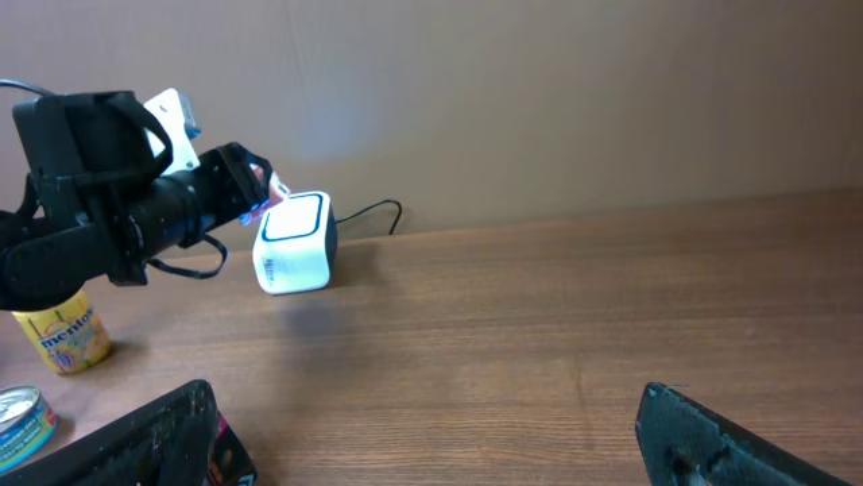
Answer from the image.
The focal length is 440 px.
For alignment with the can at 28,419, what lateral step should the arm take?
12.8 inches left, roughly.

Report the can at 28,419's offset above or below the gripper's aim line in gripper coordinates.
Move 8.2 inches down.

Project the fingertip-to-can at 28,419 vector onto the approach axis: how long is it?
About 7.4 inches, forward only.

